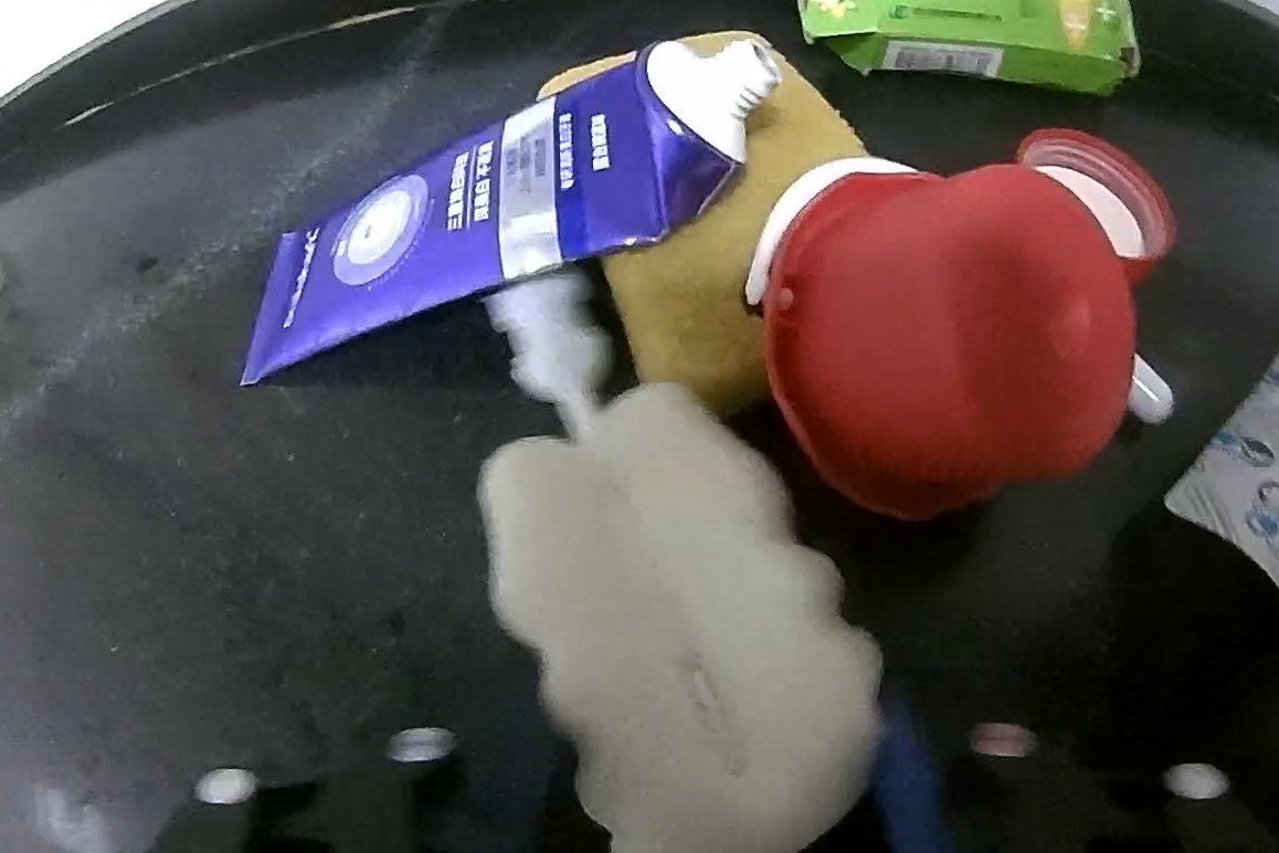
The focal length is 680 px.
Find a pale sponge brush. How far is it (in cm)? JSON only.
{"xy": [691, 646], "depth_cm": 9.2}
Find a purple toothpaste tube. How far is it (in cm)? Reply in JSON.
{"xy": [482, 227], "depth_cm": 13.4}
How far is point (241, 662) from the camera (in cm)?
12.3
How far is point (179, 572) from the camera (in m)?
0.131
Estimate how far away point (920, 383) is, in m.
0.092
